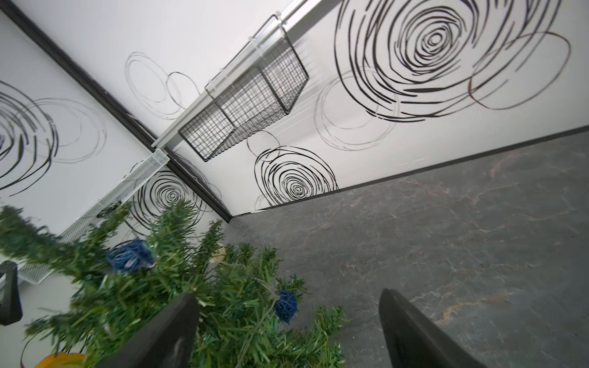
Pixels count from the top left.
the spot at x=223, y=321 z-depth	0.198 metres
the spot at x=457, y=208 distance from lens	0.383 metres
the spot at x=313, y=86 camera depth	0.498 metres
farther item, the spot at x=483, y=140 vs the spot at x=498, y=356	the spot at x=483, y=140
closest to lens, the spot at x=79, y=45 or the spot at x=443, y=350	the spot at x=443, y=350
